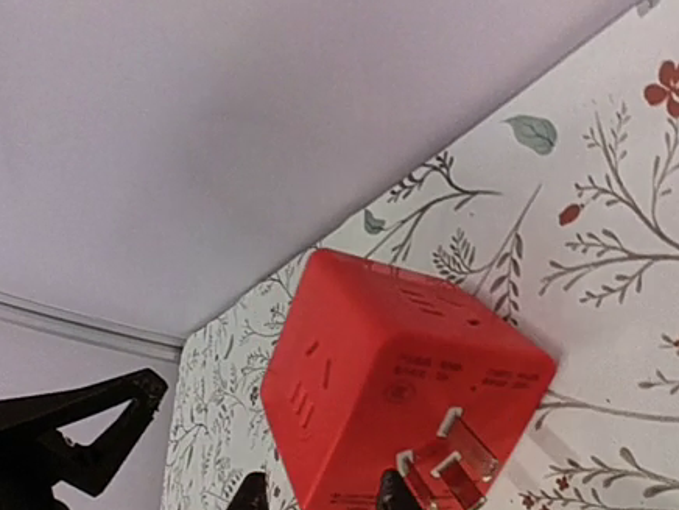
(1) Camera-to-surface at column 622, row 400 range in millimetres? Reply in plain English.
Solution: Along the camera's viewing axis, the surface at column 622, row 400 is 117 mm out.
(2) Range to the surface at column 435, row 420 in millimetres? Reply in plain English.
Solution: The distance between the camera and the surface at column 435, row 420 comes out to 128 mm.
(3) Estimate depth: the surface at column 405, row 180. (Unit: millimetres) Reply in plain English.
Solution: The distance from the camera to the surface at column 405, row 180 is 244 mm.
